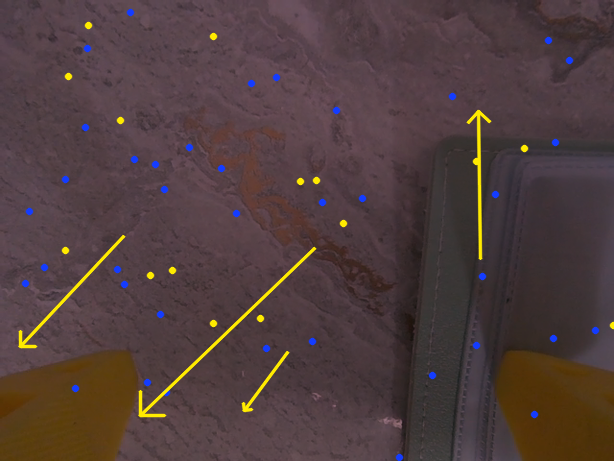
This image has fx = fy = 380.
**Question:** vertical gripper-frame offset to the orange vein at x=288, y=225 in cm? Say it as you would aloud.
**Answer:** up three centimetres

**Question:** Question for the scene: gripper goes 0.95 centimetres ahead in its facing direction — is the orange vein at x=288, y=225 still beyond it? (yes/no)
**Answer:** yes

